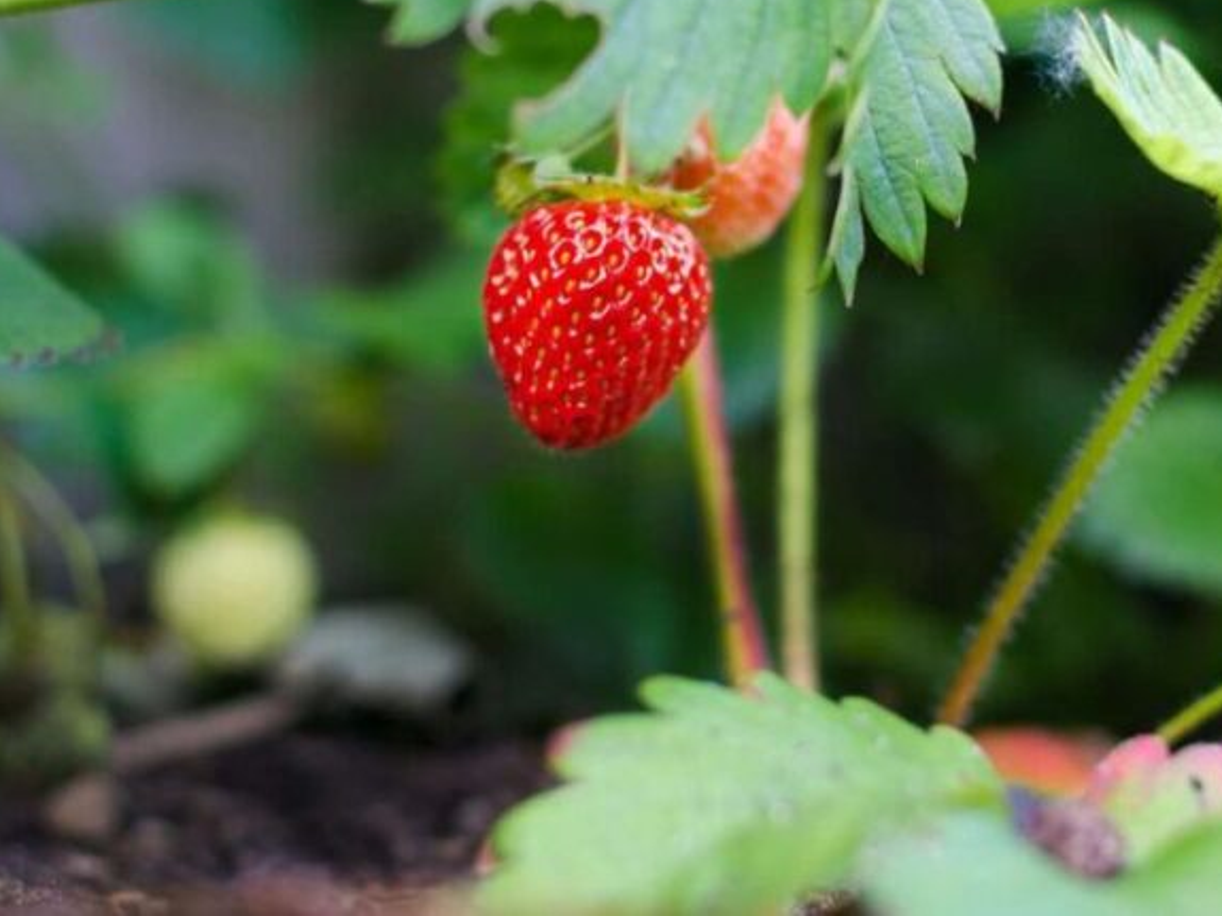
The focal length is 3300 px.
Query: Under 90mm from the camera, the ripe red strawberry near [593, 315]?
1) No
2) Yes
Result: 1
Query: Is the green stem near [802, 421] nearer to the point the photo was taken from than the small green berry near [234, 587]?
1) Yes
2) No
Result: 1
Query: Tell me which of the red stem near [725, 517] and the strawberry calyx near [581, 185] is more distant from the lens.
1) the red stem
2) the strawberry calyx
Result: 1
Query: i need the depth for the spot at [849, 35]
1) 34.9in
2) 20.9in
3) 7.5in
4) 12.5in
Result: 3
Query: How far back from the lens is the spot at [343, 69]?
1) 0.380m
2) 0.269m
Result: 1
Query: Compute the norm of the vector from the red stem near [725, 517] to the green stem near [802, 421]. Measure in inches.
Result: 0.5in
